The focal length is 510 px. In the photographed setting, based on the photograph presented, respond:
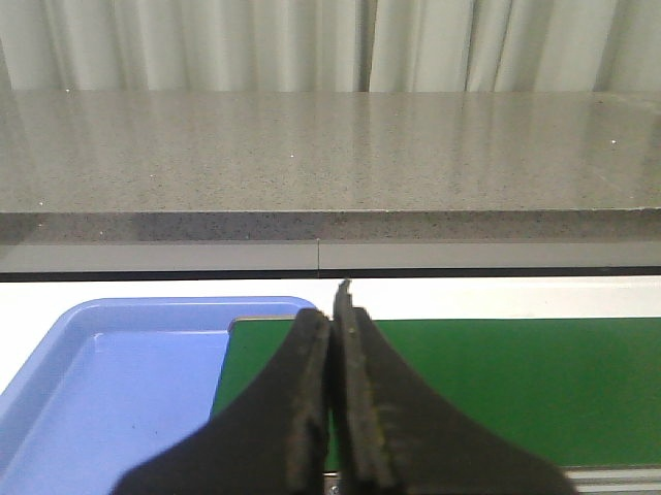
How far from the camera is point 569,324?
1.444ft

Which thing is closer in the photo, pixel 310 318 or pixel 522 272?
pixel 310 318

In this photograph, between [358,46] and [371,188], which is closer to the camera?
[371,188]

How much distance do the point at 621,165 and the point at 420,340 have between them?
1.560 ft

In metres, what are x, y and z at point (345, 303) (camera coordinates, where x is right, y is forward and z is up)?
(0.003, 0.115, -0.018)

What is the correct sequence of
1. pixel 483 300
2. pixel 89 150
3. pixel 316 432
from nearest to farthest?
pixel 316 432 < pixel 483 300 < pixel 89 150

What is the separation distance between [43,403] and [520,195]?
54.7 cm

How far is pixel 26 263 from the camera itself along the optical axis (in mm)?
619

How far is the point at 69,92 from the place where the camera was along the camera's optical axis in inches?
44.34

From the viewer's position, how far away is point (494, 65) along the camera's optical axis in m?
1.127

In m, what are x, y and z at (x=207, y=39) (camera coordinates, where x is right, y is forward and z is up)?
(-0.267, 1.095, 0.398)

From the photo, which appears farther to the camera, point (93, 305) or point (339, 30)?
point (339, 30)

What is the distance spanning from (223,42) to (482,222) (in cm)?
75.9

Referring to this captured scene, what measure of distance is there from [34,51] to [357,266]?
36.02 inches

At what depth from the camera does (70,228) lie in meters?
0.592

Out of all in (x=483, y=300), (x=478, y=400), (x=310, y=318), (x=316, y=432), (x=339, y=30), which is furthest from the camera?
(x=339, y=30)

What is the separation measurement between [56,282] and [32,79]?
27.89 inches

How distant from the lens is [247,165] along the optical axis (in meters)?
0.726

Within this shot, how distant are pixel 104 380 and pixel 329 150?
1.506 ft

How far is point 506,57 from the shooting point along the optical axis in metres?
1.122

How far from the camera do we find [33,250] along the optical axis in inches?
23.97

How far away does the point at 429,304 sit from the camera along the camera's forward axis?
23.02 inches

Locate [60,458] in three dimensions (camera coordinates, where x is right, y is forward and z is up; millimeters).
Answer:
(-212, 399, -183)
